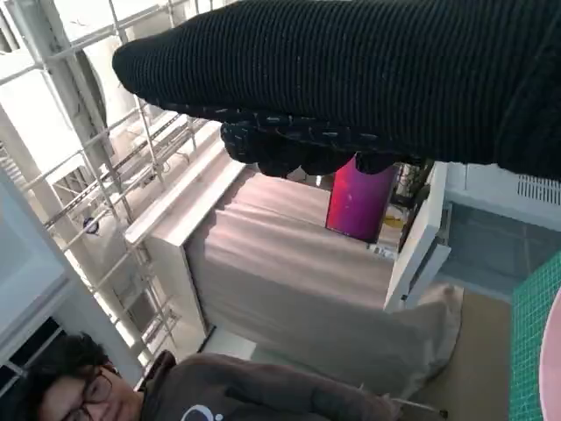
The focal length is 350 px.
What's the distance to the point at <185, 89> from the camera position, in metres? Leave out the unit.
0.085
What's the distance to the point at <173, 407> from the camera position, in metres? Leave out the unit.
0.709
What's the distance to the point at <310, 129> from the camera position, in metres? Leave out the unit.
0.080
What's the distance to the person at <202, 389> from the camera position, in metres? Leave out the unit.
0.724
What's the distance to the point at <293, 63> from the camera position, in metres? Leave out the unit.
0.072
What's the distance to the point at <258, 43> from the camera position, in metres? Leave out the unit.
0.074
